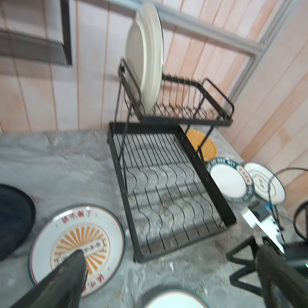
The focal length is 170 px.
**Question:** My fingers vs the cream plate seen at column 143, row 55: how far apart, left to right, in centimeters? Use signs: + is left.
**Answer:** 4.2

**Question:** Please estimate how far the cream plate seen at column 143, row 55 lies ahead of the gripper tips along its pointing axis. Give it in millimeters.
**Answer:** 283

